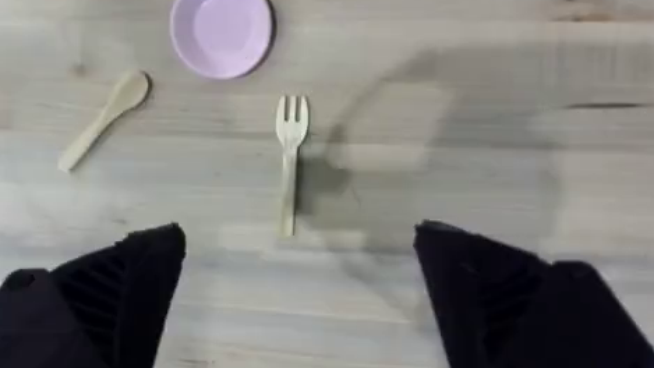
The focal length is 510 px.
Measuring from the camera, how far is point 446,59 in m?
0.383

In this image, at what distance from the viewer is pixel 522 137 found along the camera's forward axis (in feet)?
1.266

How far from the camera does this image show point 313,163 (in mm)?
404

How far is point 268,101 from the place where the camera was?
0.401 metres

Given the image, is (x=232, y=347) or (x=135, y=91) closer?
(x=135, y=91)

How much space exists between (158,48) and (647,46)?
358 millimetres

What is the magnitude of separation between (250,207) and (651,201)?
0.299 metres

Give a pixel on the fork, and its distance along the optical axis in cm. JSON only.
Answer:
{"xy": [289, 166], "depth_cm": 40.6}

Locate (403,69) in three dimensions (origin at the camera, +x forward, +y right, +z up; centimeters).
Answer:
(38.7, 5.7, 8.6)

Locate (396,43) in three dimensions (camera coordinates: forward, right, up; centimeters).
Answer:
(38.5, 5.1, 10.4)

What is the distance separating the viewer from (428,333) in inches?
16.31

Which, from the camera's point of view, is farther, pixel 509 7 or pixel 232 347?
pixel 232 347

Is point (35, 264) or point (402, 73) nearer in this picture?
point (402, 73)

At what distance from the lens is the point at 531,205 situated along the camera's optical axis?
0.392m

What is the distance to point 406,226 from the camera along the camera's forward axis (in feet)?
1.325

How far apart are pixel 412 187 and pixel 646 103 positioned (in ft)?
0.561

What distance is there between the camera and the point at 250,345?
432 millimetres
